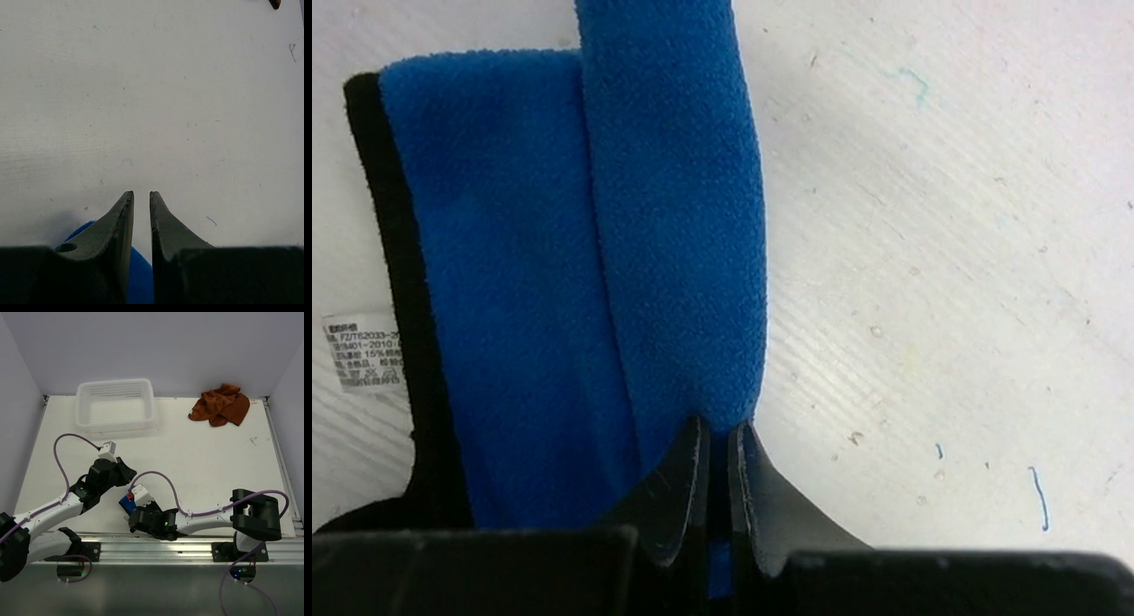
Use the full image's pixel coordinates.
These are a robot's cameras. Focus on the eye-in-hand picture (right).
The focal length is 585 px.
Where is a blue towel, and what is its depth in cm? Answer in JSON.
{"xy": [519, 265], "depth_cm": 16.2}
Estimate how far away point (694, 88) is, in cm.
14.2
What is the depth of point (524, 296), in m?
0.163
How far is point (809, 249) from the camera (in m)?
0.188
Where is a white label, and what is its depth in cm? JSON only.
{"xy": [366, 350], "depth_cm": 15.9}
